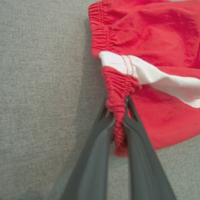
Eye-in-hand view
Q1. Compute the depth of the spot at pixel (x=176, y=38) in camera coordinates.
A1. Approx. 7 in

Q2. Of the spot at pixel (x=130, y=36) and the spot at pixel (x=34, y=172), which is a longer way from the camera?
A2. The spot at pixel (x=130, y=36)

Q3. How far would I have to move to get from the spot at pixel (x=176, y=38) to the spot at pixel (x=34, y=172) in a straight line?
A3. Approx. 7 in

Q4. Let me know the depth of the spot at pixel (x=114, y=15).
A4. Approx. 7 in

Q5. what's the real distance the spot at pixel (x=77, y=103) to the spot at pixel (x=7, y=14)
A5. Approx. 5 in

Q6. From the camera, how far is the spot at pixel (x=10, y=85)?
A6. Approx. 5 in

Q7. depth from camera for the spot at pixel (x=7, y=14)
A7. Approx. 6 in

